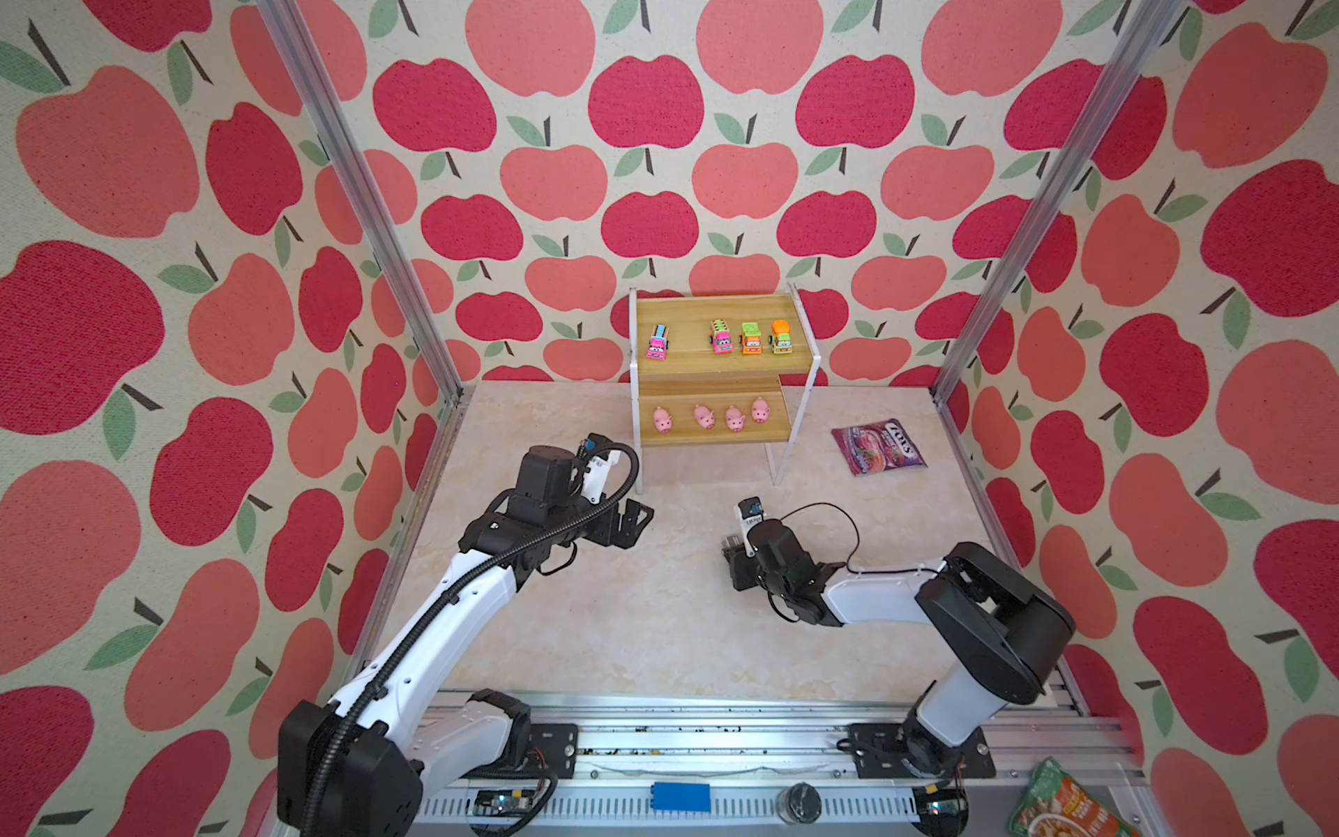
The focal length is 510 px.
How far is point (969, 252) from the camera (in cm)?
100.5
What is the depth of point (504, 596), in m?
0.534
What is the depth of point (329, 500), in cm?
82.9
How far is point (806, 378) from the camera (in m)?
0.813
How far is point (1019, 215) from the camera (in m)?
0.943
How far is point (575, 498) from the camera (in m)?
0.693
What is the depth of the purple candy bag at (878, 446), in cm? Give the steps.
Edges: (840, 450), (915, 441)
Real size ≈ 16.4 cm
Size in pixels = sqrt((915 - 840)^2 + (450 - 441)^2) = 76 px
Distance from the camera = focal length * real size / size in pixels = 510 * 16.4 / 76 = 110.1 cm
